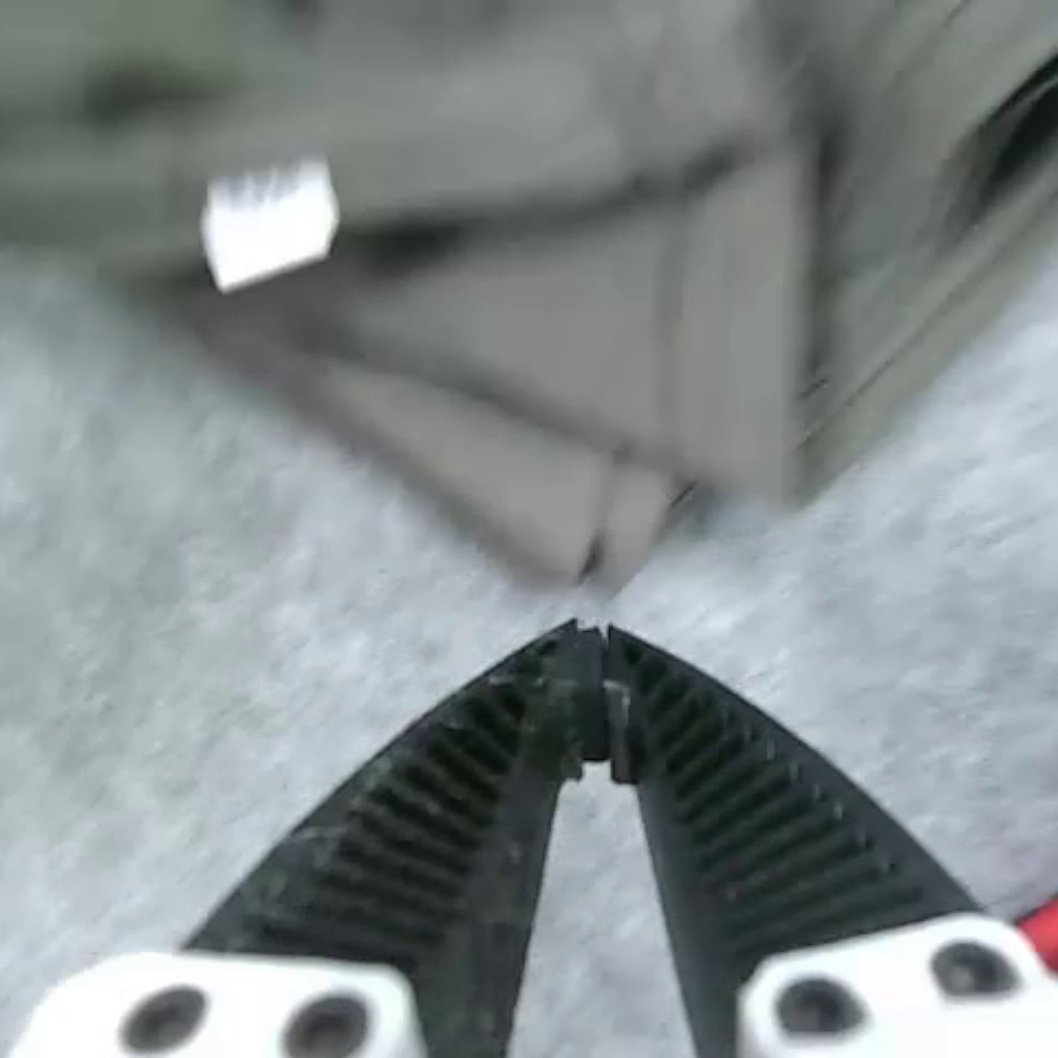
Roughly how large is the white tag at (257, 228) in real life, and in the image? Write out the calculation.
True size: about 2.2 cm
Edges: (204, 240), (337, 210)
Apparent size = sqrt((337 - 204)^2 + (240 - 210)^2) = 136 px
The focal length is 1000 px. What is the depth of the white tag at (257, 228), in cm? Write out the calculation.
Depth = focal length * true size / apparent size = 1000 * 2.2 / 136 = 16.2 cm
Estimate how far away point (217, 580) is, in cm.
19.8
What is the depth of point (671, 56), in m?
0.169
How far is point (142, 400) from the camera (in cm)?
18.5
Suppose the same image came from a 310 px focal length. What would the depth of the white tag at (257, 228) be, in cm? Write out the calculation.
Depth = focal length * true size / apparent size = 310 * 2.2 / 136 = 5.0 cm
